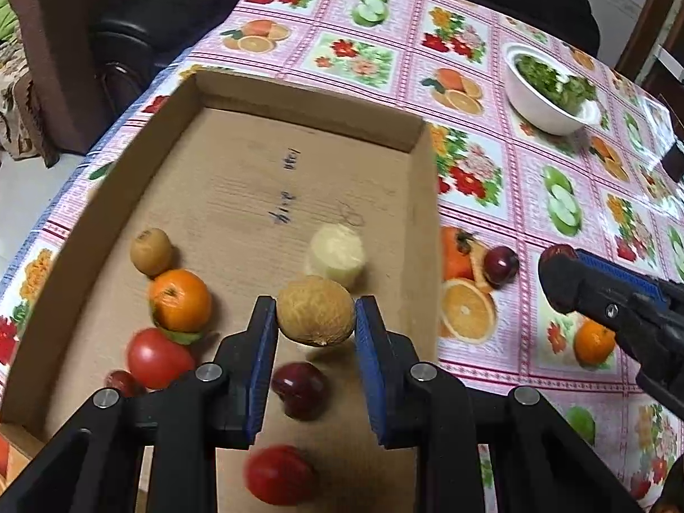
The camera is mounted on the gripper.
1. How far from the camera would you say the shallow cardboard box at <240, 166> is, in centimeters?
The shallow cardboard box at <240, 166> sits about 25.6 cm away.
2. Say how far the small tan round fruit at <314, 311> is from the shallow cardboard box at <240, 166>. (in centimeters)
17.1 cm
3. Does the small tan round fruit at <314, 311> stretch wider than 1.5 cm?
yep
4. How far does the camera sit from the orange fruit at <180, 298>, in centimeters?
The camera is 16.1 cm from the orange fruit at <180, 298>.
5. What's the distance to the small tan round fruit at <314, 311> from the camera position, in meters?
Approximately 0.110 m.
